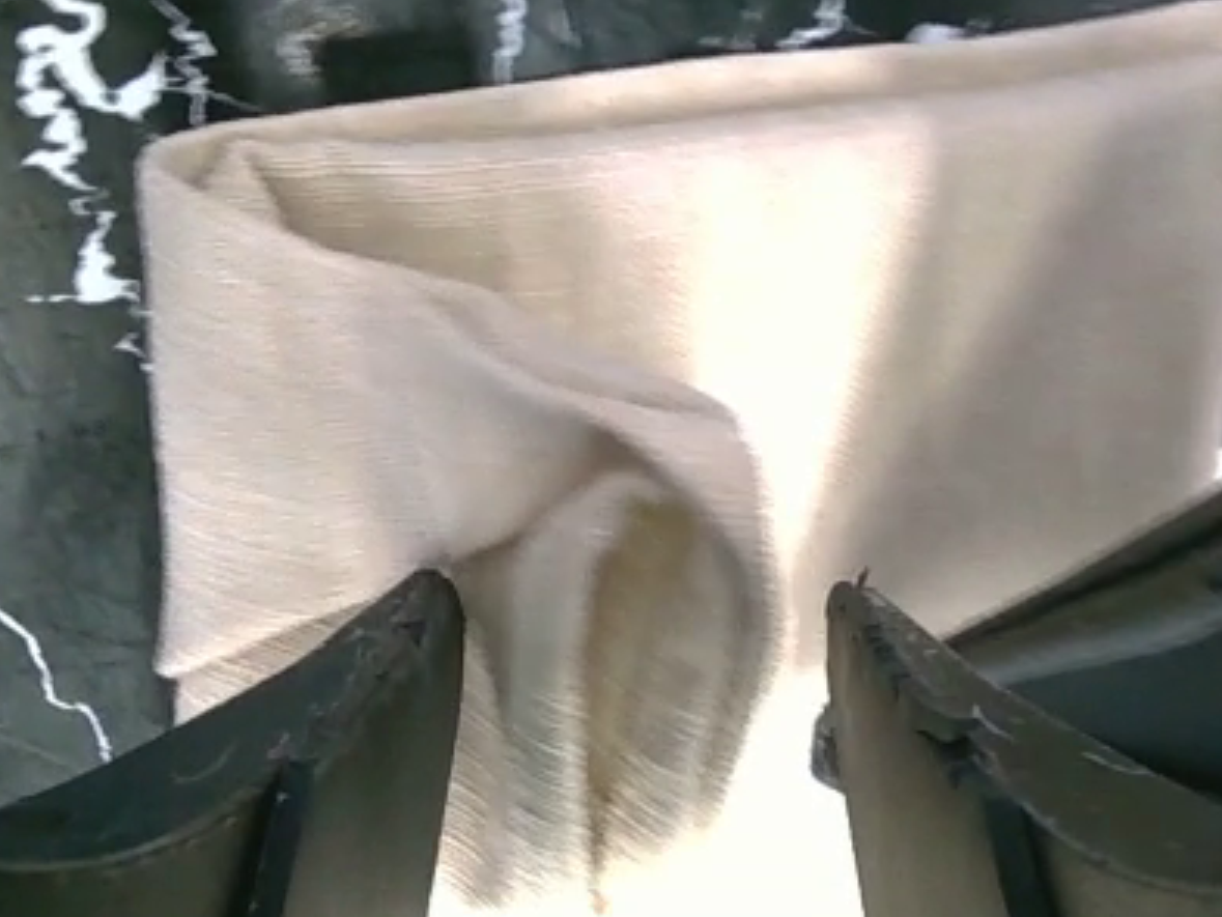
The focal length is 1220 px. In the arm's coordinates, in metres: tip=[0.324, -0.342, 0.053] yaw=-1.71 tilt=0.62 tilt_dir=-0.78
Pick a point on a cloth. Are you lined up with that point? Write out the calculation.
Cloth: at (645, 349)
Where the gripper would land, going straight down: (624, 577)
Offset right in the picture ≈ 0.011 m
Offset up in the picture ≈ 0.024 m
Picture right, in the arm's axes = (cos(yaw), sin(yaw)) = (cos(-1.71), sin(-1.71)) = (-0.139, -0.990)
Picture up, in the arm's axes = (-sin(yaw), cos(yaw)) = (0.990, -0.139)
Move = offset right · picture right + offset up · picture up = 0.011 · (-0.139, -0.990) + 0.024 · (0.990, -0.139) = (0.022, -0.014) m
Goal = tip + move = (0.324, -0.342) + (0.022, -0.014) = (0.346, -0.356) m
Distance to move = √(0.022² + (-0.014)²) = 0.026 m
Lined up (within 0.02 m)? 0.026 ≥ 0.02, so no
